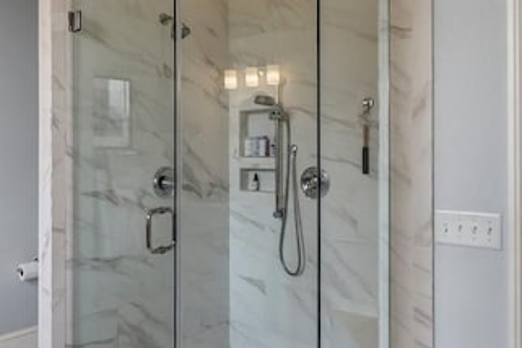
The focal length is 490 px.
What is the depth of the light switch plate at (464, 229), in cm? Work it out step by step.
Opposite edges: (434, 227), (501, 231)
True size ≈ 21.1 cm
Size in pixels = √((501 - 434)² + (231 - 227)²) = 67 px
Distance from the camera = focal length · true size / size in pixels = 490 · 21.1 / 67 = 154.3 cm
